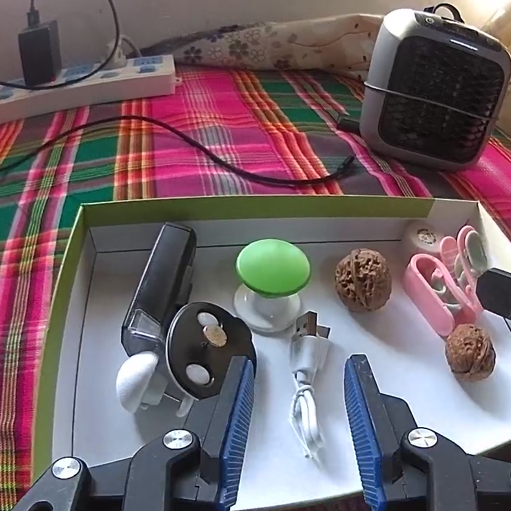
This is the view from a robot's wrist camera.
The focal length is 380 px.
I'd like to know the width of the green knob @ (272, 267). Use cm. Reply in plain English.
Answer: In reality, the green knob @ (272, 267) is 3.3 centimeters wide.
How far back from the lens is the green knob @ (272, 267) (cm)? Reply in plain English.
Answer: In this image, the depth of the green knob @ (272, 267) is roughly 16.6 centimeters.
